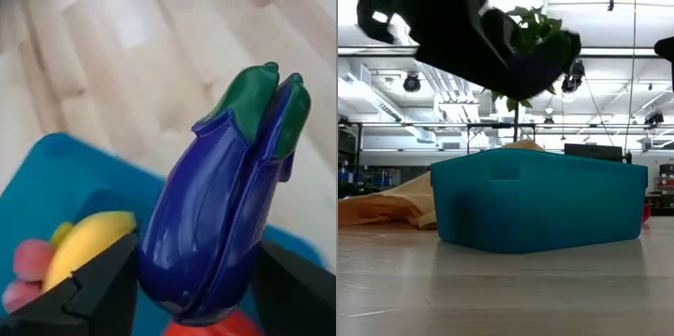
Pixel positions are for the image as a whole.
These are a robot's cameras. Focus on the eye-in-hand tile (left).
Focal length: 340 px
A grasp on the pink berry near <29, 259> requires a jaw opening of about 2.4cm.
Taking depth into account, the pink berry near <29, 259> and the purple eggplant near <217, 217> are 16.8cm apart.
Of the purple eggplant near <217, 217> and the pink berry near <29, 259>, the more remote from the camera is the pink berry.
